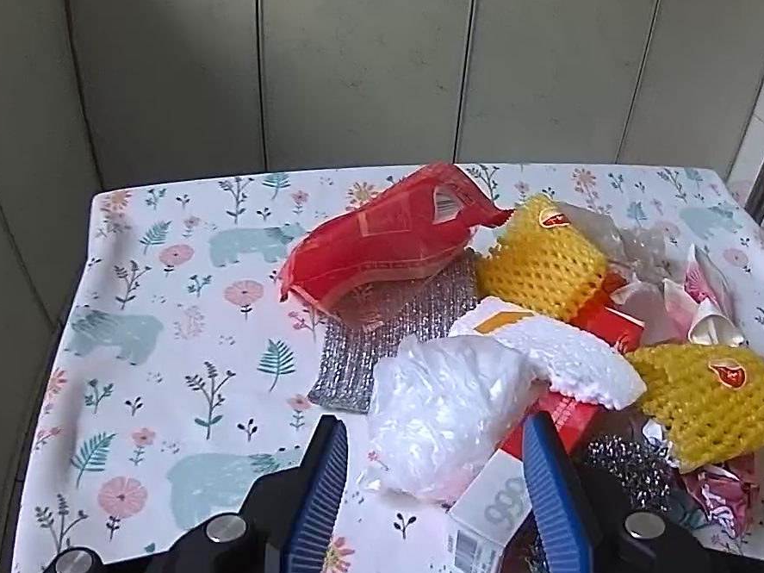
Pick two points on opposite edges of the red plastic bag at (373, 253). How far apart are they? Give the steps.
Physical size ≈ 9.6 cm
Opposite edges: (312, 305), (468, 176)
Size in the image = √((468 − 312)² + (305 − 176)²) = 202 px
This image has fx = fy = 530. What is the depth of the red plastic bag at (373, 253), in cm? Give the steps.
Distance from the camera = focal length × physical size / size in the image = 530 × 9.6 / 202 = 25.2 cm
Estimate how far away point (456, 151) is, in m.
1.100
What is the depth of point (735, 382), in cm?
18.8
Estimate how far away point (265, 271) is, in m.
0.302
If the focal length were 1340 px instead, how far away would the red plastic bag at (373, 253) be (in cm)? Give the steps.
Distance from the camera = focal length × physical size / size in the image = 1340 × 9.6 / 202 = 63.7 cm
